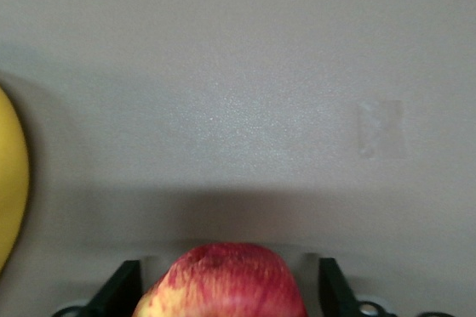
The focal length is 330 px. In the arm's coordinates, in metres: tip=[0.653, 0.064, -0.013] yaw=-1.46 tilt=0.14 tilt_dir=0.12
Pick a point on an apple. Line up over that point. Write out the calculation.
Apple: pixel (227, 293)
Spot straight below the gripper: (231, 269)
Offset right in the image ≈ 0.002 m
Offset up in the image ≈ 0.009 m (measured parallel to the ground, though from here the point appears below the landing spot)
Image right, in the arm's axes = (cos(yaw), sin(yaw)) = (cos(-1.46), sin(-1.46)) = (0.111, -0.994)
Image up, in the arm's axes = (-sin(yaw), cos(yaw)) = (0.994, 0.111)
Move = offset right × image right + offset up × image up = 0.002 × (0.111, -0.994) + 0.009 × (0.994, 0.111) = (0.009, -0.001) m
New position = tip + move = (0.653, 0.064) + (0.009, -0.001) = (0.662, 0.063) m
Distance to move = √(0.009² + (-0.001)²) = 0.009 m
Lined up before moving (within 0.02 m)? 0.009 < 0.02, so yes
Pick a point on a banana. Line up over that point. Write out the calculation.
Banana: pixel (2, 153)
Spot straight below the gripper: (231, 269)
Offset right in the image ≈ -0.100 m
Offset up in the image ≈ 0.059 m
Image right, in the arm's axes = (cos(yaw), sin(yaw)) = (cos(-1.46), sin(-1.46)) = (0.111, -0.994)
Image up, in the arm's axes = (-sin(yaw), cos(yaw)) = (0.994, 0.111)
Move = offset right × image right + offset up × image up = -0.100 × (0.111, -0.994) + 0.059 × (0.994, 0.111) = (0.048, 0.106) m
New position = tip + move = (0.653, 0.064) + (0.048, 0.106) = (0.701, 0.170) m
Distance to move = √(0.048² + 0.106²) = 0.116 m
Lined up before moving (within 0.02 m)? 0.116 ≥ 0.02, so no
